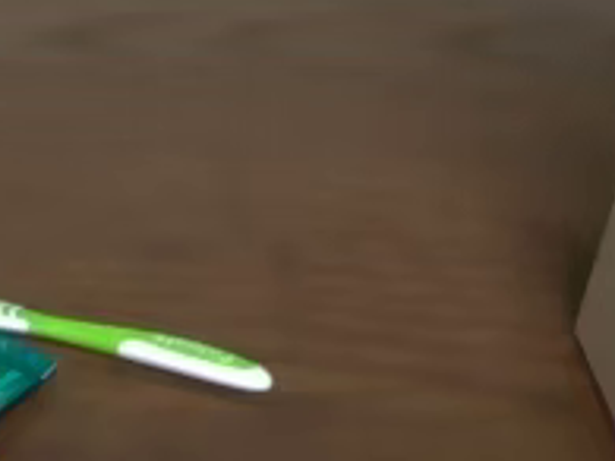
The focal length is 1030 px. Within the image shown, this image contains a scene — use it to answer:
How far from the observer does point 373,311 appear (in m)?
0.377

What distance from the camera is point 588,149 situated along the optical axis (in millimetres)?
477

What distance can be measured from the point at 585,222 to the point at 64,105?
22.8 cm

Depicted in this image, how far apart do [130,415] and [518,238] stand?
0.573ft

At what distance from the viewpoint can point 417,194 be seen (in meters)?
0.437

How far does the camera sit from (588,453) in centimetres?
33.8

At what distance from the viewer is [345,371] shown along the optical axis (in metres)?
0.352

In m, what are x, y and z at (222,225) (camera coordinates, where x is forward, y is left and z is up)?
(0.405, 0.035, 0.002)

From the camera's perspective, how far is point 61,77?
1.590ft

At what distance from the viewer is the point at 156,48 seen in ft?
1.695

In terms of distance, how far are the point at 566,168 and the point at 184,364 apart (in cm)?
20.8

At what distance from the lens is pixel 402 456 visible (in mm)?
327

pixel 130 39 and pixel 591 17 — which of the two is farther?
pixel 591 17

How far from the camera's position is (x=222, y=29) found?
53.9cm

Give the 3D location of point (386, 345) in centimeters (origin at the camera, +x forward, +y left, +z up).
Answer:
(36.3, -2.4, -3.8)

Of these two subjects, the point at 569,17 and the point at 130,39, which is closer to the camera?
the point at 130,39

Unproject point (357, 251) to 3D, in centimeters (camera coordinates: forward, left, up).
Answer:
(40.2, -1.7, -0.7)

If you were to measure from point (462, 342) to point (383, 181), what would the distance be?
94 millimetres

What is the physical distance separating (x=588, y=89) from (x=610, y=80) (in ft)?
0.059

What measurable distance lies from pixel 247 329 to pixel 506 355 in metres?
0.087
